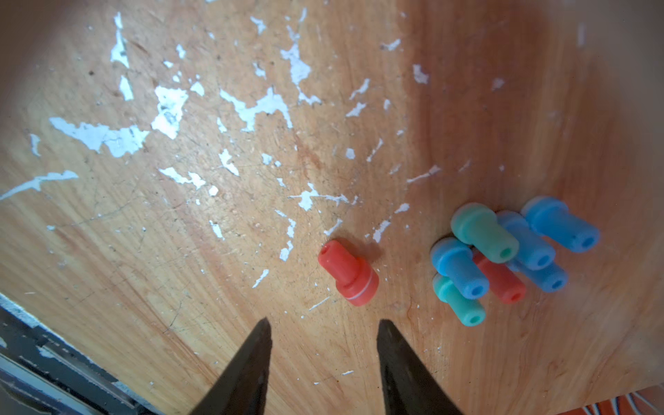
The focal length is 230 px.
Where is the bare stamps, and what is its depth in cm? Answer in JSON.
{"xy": [483, 233], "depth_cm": 13.9}
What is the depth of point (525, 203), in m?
0.163
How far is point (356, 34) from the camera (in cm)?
10.5
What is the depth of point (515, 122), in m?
0.134
